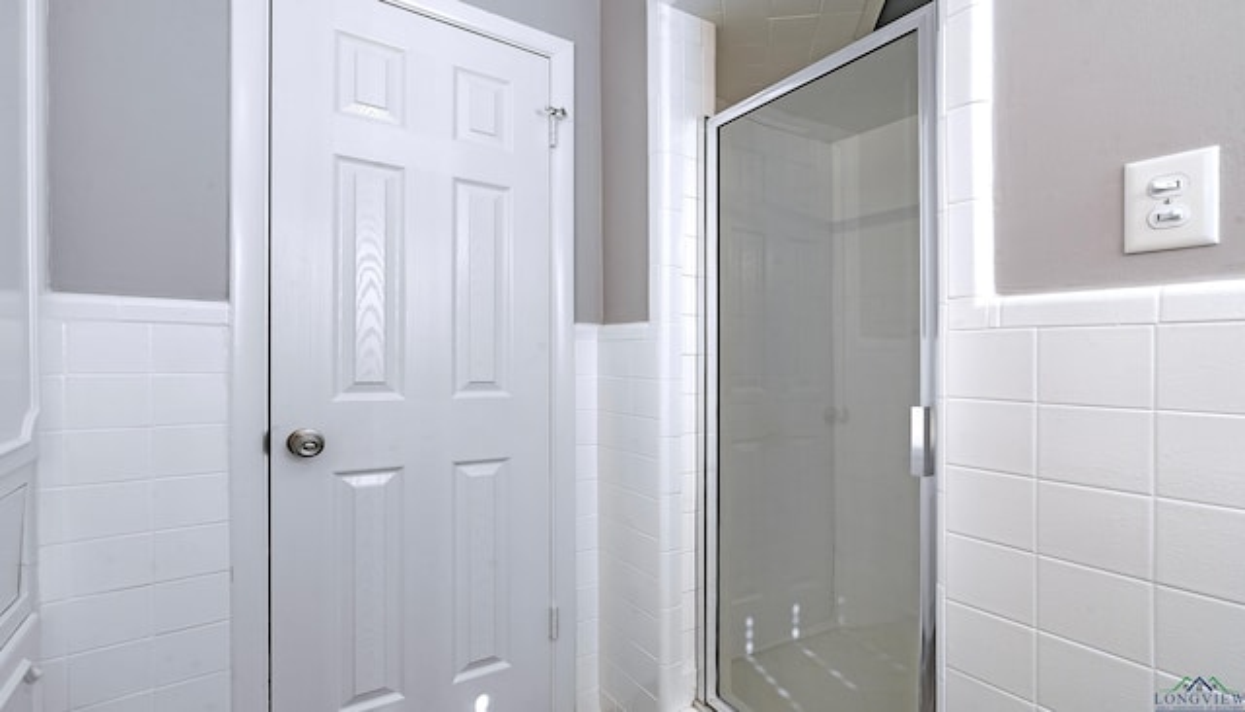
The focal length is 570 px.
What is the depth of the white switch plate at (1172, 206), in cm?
65.7
